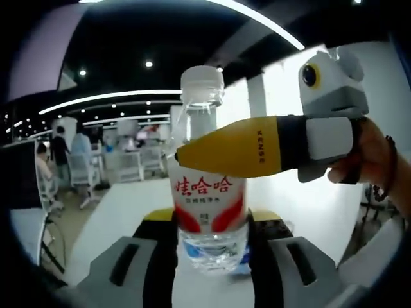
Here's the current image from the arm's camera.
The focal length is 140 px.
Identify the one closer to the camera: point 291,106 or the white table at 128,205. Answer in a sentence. It looks like the white table at 128,205 is nearer.
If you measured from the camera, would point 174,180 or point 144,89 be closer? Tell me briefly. Looks like point 174,180.
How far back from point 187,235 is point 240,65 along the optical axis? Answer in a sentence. That's about 9.1 feet.
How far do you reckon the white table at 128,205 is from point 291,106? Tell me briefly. ~9.1 feet
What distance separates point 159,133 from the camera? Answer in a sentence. It's roughly 17.6 feet from the lens.
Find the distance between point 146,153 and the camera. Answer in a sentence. The depth is 9.3 feet.
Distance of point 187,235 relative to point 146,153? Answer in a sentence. That's roughly 10.2 feet.
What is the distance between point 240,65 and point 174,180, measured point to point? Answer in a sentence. The distance is about 11.8 feet.
